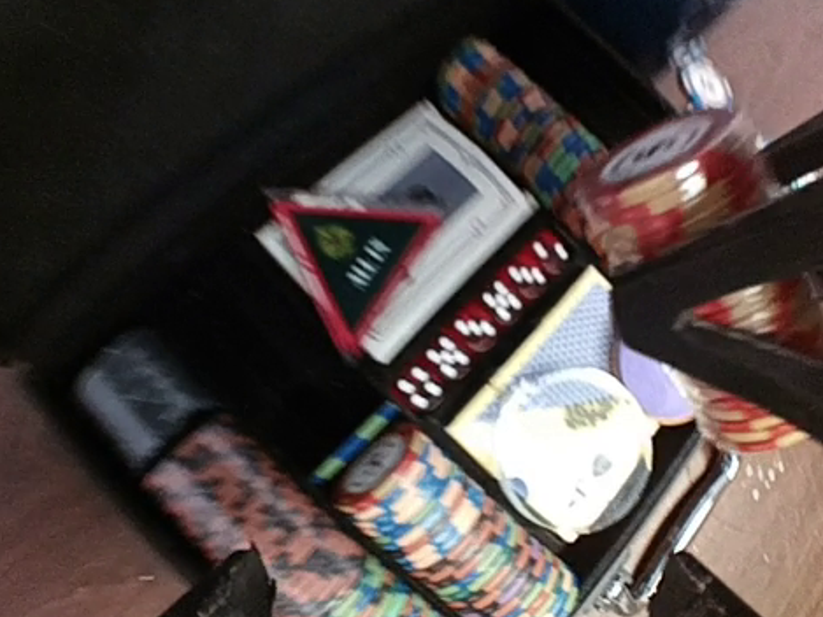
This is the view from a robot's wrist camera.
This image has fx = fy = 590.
1. If the camera were level and pointing due north, would the purple disc be toward the west or east?
1) east 2) west
1
2. Which side of the purple disc is its near side to the gripper, right or left, as the camera sees it?
1) right 2) left
2
